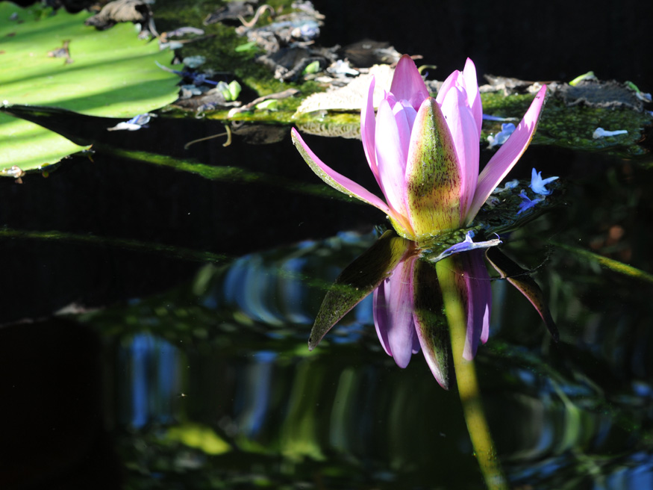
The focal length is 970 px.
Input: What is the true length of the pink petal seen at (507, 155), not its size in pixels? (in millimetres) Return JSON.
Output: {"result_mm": 63}
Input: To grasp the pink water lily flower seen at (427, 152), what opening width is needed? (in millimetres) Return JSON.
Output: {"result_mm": 87}
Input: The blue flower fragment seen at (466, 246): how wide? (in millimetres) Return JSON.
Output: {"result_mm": 7}
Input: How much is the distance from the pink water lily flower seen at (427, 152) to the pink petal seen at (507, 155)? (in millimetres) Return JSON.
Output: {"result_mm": 40}
